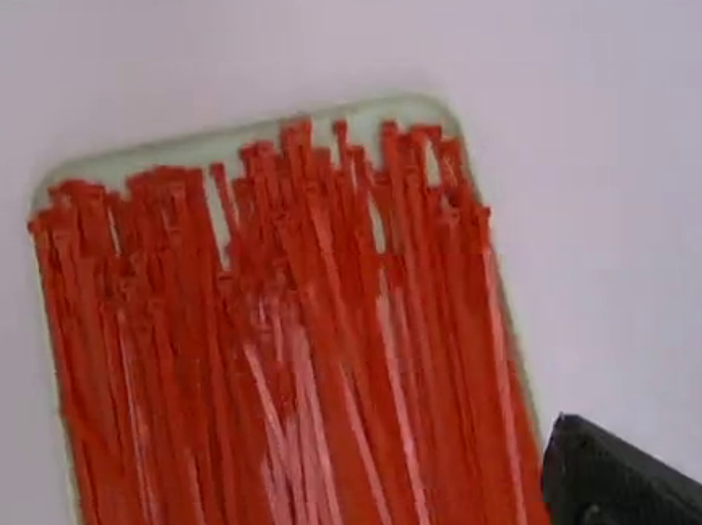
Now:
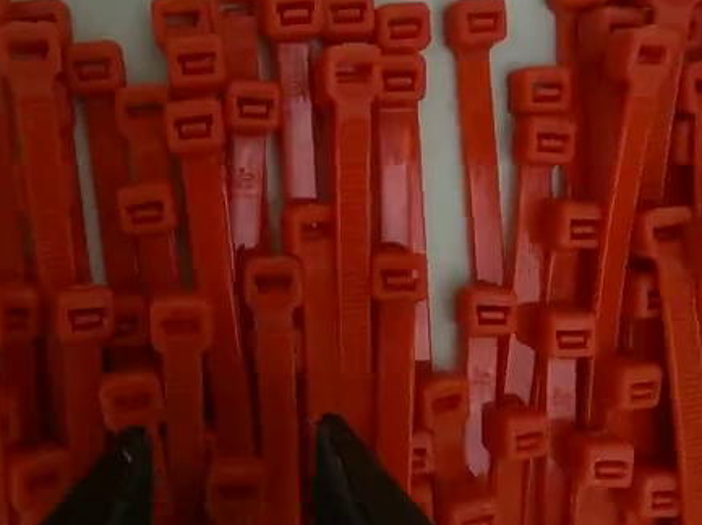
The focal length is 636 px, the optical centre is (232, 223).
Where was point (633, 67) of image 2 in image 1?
[252, 172]
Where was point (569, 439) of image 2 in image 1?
[261, 281]
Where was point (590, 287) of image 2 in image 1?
[260, 235]
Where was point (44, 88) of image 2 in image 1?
[98, 204]
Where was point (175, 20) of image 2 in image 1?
[131, 181]
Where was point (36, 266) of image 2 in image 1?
[101, 251]
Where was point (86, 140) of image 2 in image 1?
[111, 217]
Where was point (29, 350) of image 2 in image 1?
[101, 273]
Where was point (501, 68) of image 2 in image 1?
[226, 178]
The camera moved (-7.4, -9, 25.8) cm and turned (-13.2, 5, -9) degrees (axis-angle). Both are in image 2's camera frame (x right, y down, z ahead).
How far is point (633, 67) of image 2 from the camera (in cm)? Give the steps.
Same point in image 1: (252, 172)
Lens distortion: small
With the camera's turn undone = (252, 172) rotated by (13.2, -5, 9) degrees = (216, 19)
Disparity in x = 216 - 633 = -417 px
Pixels from centre = 216 - 232 = -16 px
Depth = (focal length * move right - pixels from centre * move ahead) / disparity = (636 * (-7.4) - (-16) * 25.8) / (-417) = (-4706.4 - (-412.8)) / (-417) = -4293.6 / (-417) = 10.3 cm
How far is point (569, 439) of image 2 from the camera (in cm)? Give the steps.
Same point in image 1: (261, 281)
Lens distortion: small
With the camera's turn undone = (261, 281) rotated by (13.2, -5, 9) degrees = (208, 134)
Disparity in x = 208 - 569 = -361 px
Pixels from centre = 208 - 232 = -24 px
Depth = (focal length * move right - pixels from centre * move ahead) / disparity = (636 * (-7.4) - (-24) * 25.8) / (-361) = (-4706.4 - (-619.2)) / (-361) = -4087.2 / (-361) = 11.3 cm
